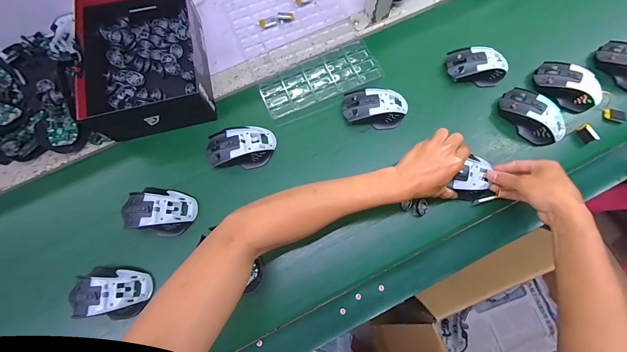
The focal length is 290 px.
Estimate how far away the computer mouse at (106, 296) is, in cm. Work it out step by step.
Opposite edges: (69, 293), (153, 293)
True size ≈ 12.6 cm
Size in pixels = 153 - 69 = 84 px
Depth = focal length · true size / size in pixels = 290 · 12.6 / 84 = 43.5 cm
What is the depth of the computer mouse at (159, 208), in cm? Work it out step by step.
Opposite edges: (122, 206), (197, 216)
True size ≈ 12.2 cm
Size in pixels = √((197 - 122)² + (216 - 206)²) = 76 px
Depth = focal length · true size / size in pixels = 290 · 12.2 / 76 = 46.6 cm
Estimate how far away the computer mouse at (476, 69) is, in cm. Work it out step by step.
Opposite edges: (445, 66), (508, 66)
True size ≈ 11.8 cm
Size in pixels = 508 - 445 = 63 px
Depth = focal length · true size / size in pixels = 290 · 11.8 / 63 = 54.3 cm
